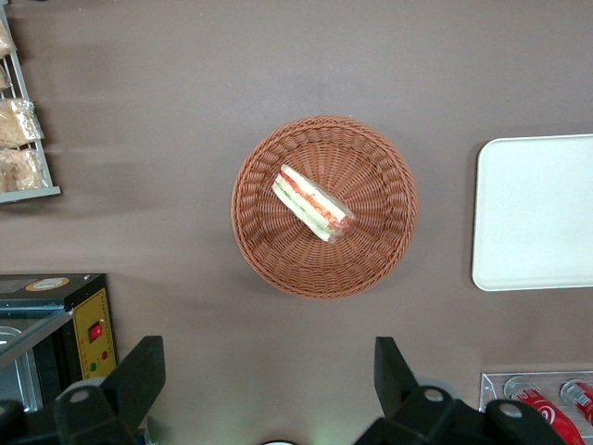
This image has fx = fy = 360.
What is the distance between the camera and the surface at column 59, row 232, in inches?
Looks like 24.9 inches.

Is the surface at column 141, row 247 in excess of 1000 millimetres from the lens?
no

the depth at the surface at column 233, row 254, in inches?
25.1 inches from the camera.

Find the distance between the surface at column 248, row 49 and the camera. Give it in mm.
Estimated at 569 millimetres.

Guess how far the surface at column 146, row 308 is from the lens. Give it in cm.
Around 66.1 centimetres.

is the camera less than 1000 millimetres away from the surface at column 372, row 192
yes

